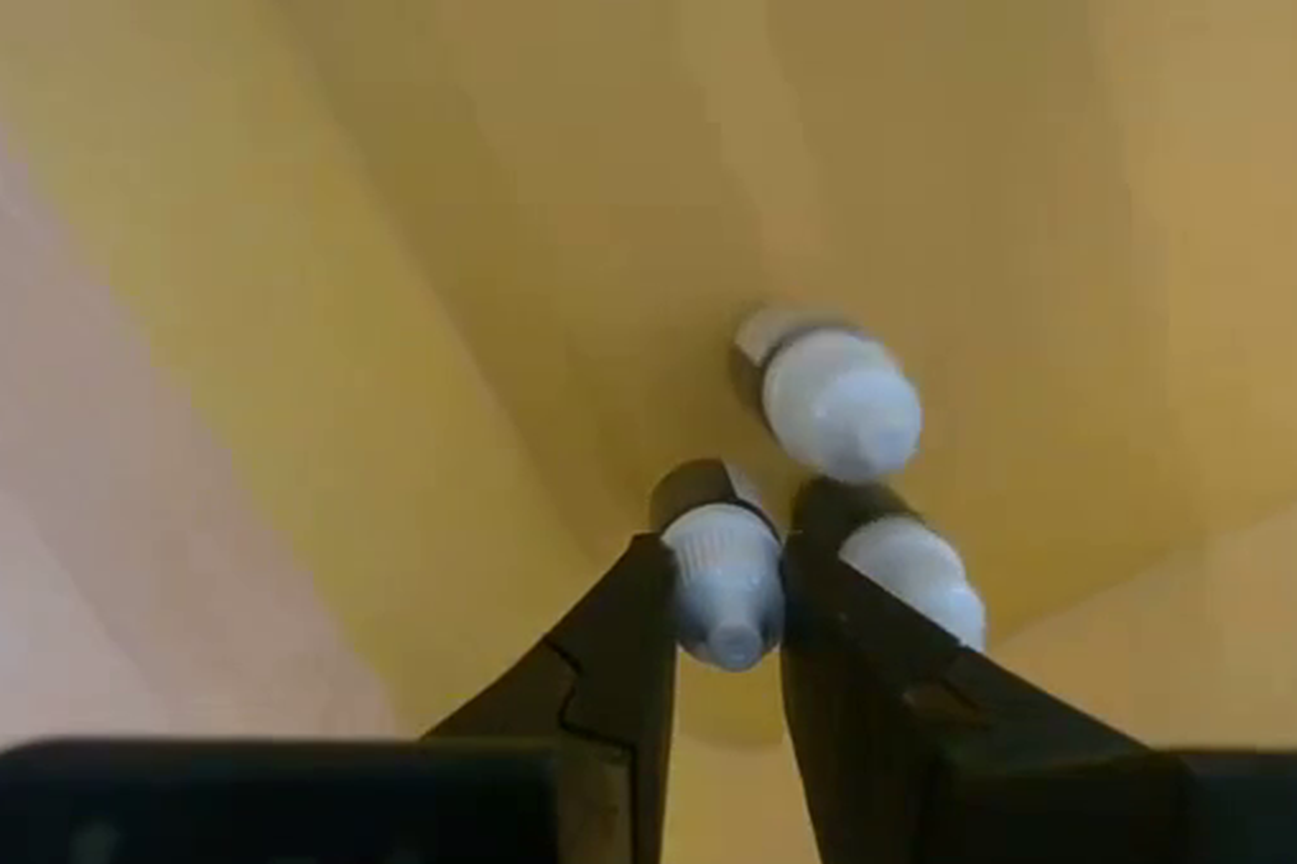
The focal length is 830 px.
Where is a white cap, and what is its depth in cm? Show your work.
Location: (714, 521)
Endpoints: (713, 503), (743, 668)
Apparent size = √((743 - 713)² + (668 - 503)²) = 168 px
Actual size ≈ 2.1 cm
Depth = focal length × actual size / apparent size = 830 × 2.1 / 168 = 10.4 cm
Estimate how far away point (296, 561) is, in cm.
14.0
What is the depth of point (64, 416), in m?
0.130
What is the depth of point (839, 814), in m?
0.080
